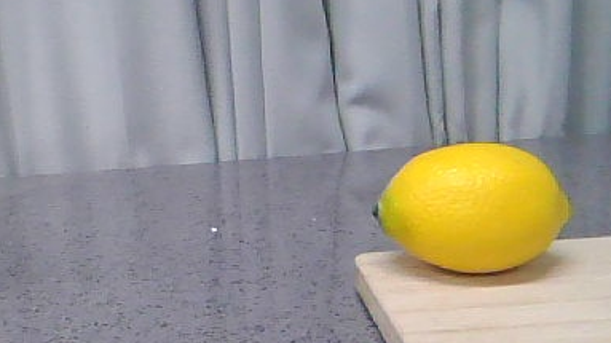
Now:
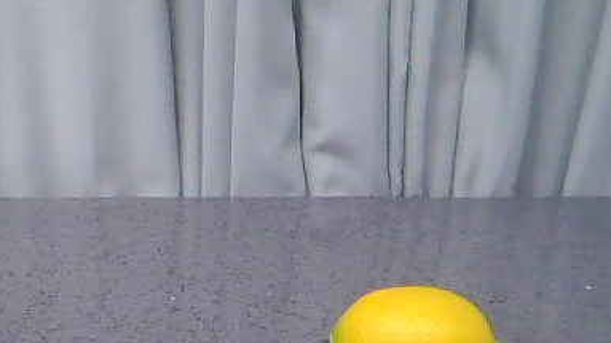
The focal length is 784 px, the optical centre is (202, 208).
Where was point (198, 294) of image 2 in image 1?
[240, 225]
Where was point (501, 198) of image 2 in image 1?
[551, 138]
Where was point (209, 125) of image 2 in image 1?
[240, 83]
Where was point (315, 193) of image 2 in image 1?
[355, 148]
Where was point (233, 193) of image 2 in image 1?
[271, 154]
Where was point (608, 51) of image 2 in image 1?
out of view
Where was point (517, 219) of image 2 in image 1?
[571, 150]
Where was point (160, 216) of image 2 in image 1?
[197, 176]
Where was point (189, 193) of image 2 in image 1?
[225, 157]
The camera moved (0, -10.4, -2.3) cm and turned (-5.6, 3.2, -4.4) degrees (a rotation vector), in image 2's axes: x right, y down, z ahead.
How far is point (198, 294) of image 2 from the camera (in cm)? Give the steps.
In image 1: (240, 225)
Lens distortion: small
Corrected for the turn = (240, 225) rotated by (5.6, -3.2, 4.4) degrees = (198, 150)
Shift in y = 150 - 294 = -144 px
Pixels from centre = 150 - 208 = -58 px
Depth = (focal length * move down - pixels from centre * move ahead) / shift = (784 * (-10.4) - (-58) * (-2.3)) / (-144) = (-8153.6 - 133.4) / (-144) = -8287 / (-144) = 57.5 cm
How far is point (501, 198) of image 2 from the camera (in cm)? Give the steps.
In image 1: (551, 138)
Lens distortion: small
Corrected for the turn = (551, 138) rotated by (5.6, -3.2, 4.4) degrees = (511, 88)
Shift in y = 88 - 198 = -110 px
Pixels from centre = 88 - 208 = -120 px
Depth = (focal length * move down - pixels from centre * move ahead) / shift = (784 * (-10.4) - (-120) * (-2.3)) / (-110) = (-8153.6 - 276) / (-110) = -8429.6 / (-110) = 76.6 cm
